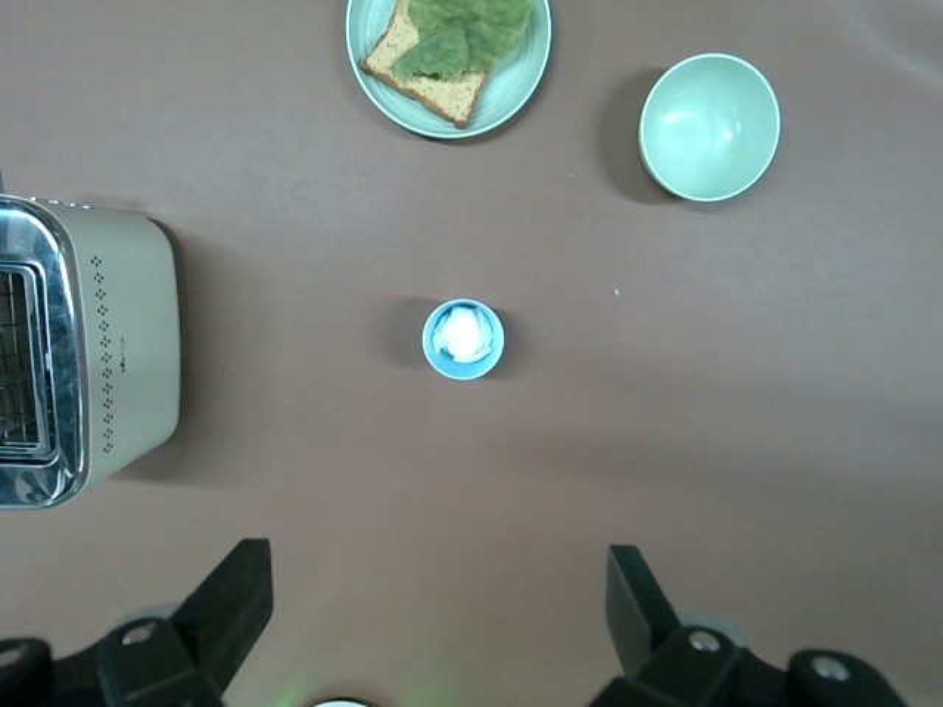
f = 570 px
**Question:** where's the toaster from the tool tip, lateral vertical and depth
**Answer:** 30.0 centimetres to the left, 7.2 centimetres up, 29.7 centimetres forward

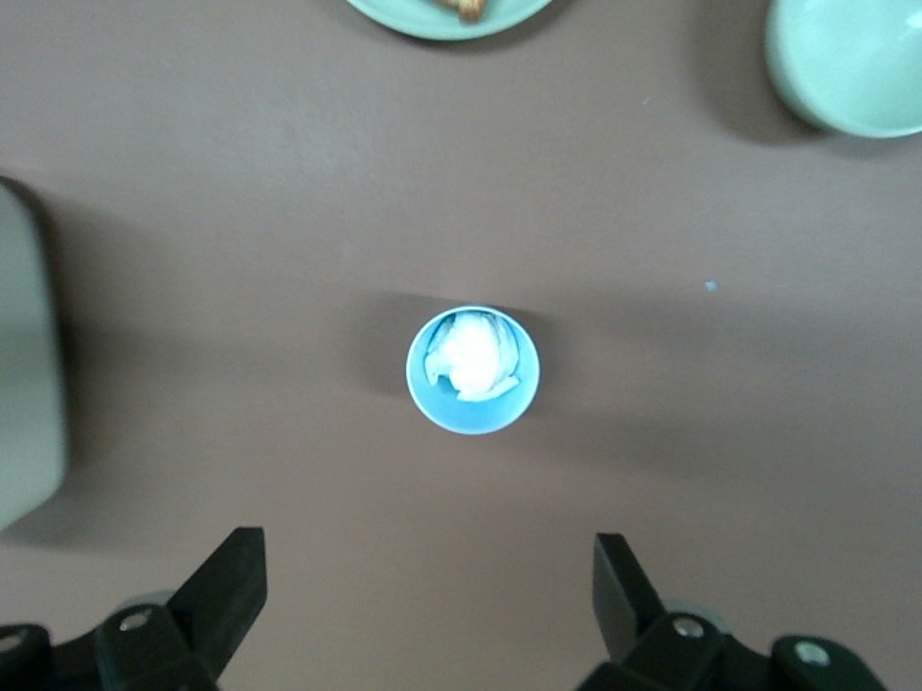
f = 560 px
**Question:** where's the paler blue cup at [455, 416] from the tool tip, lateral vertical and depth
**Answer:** 0.4 centimetres to the right, 0.6 centimetres up, 18.3 centimetres forward

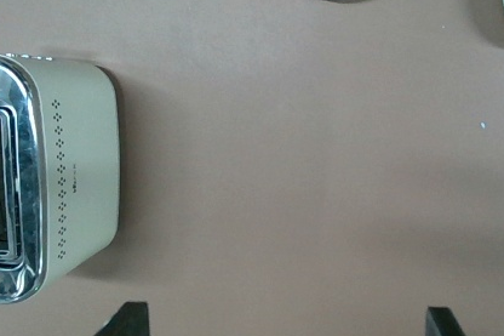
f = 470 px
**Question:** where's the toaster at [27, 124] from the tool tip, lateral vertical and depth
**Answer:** 26.7 centimetres to the left, 6.6 centimetres up, 28.6 centimetres forward

